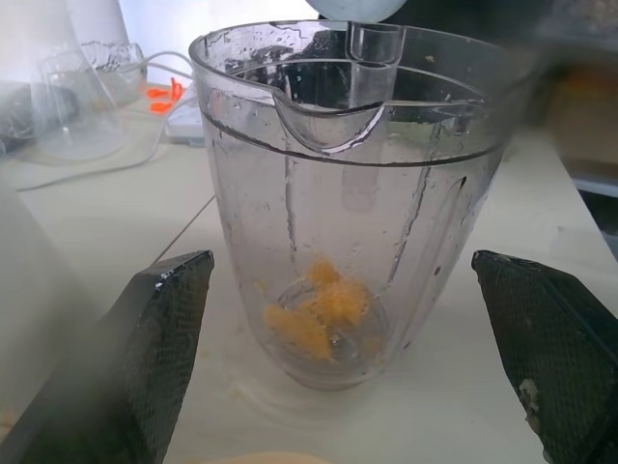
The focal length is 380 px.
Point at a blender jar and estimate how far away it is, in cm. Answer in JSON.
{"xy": [357, 137], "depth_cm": 9.7}
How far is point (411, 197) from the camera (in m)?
0.112
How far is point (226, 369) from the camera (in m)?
0.223
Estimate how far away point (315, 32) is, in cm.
18.5
